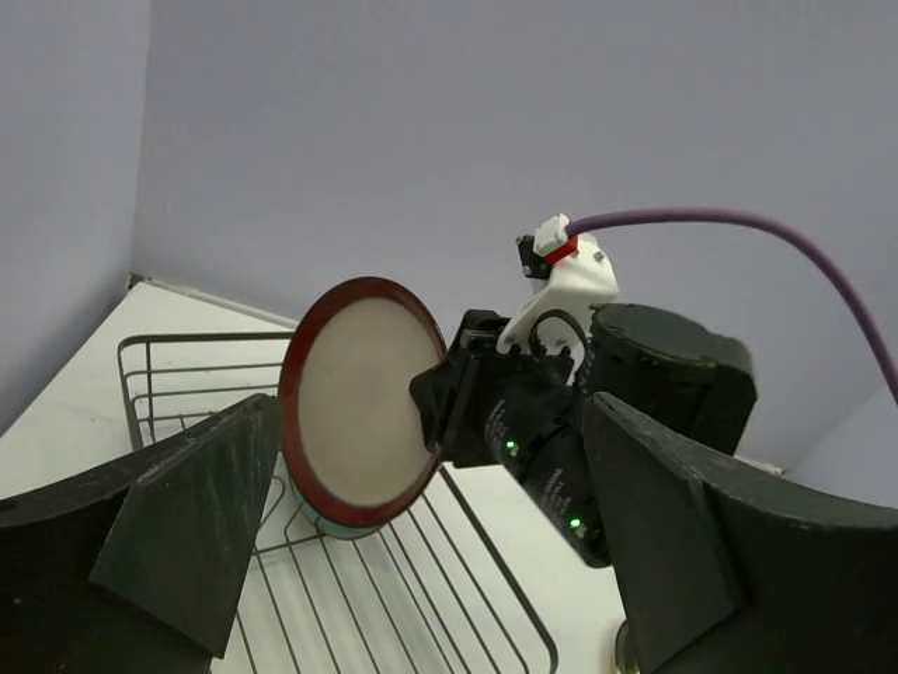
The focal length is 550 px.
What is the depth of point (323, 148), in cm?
67.2
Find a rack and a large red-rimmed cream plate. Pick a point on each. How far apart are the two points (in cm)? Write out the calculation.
Rack: pixel (423, 596), depth ≈ 52.4 cm
Large red-rimmed cream plate: pixel (359, 462), depth ≈ 47.5 cm
Difference in the image plane ≈ 14.8 cm
Depth difference = 52.4 - 47.5 = 4.9 cm
Straight-line distance = sqrt(difference in the image plane^2 + depth difference^2) = sqrt(14.8^2 + 4.9^2) = 15.6 cm
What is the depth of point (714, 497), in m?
0.079
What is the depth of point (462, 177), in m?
0.697
